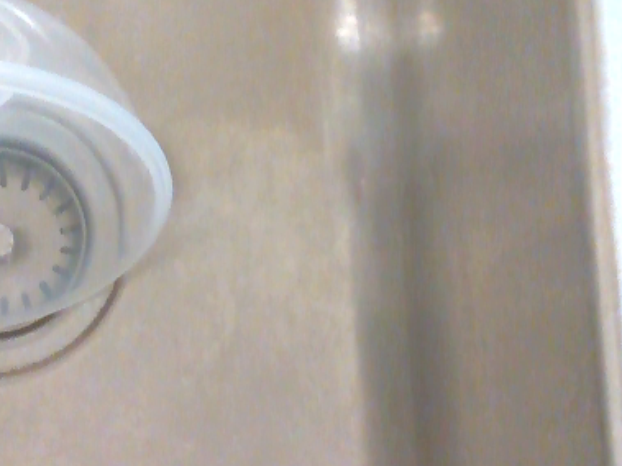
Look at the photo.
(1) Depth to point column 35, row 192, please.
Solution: About 41.2 cm.
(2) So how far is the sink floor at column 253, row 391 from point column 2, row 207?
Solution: About 13.1 cm.
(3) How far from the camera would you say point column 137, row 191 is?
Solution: About 41.5 cm.
